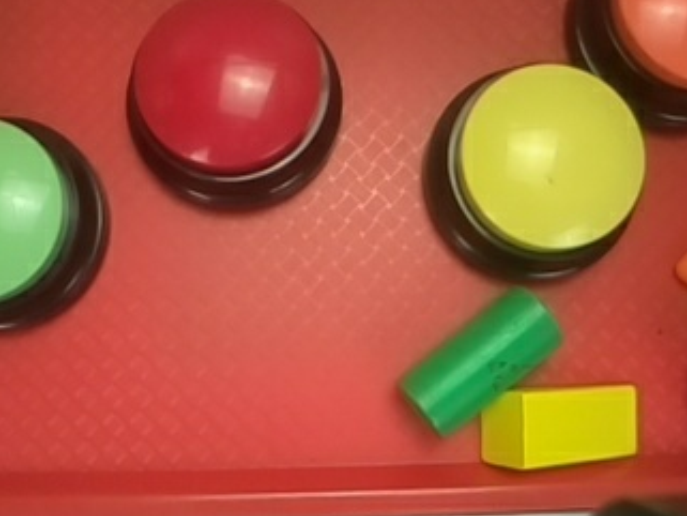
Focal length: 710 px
How far away from the viewer does the red button at (227, 78) sit, in centimeters? Answer in a sentence.
The red button at (227, 78) sits about 26.3 cm away.
how far away is the point at (18, 18) from the camera in this shot
[centimeters] Tell me briefly.
Roughly 30.3 cm.
What distance is the point at (525, 255) from the camera at, in centimeters? Answer in a sentence.
It's 27.1 cm away.
Distance between the red button at (227, 78) and the point at (202, 347) please
[centimeters] Answer in a sentence.
It comes to 10.3 cm.
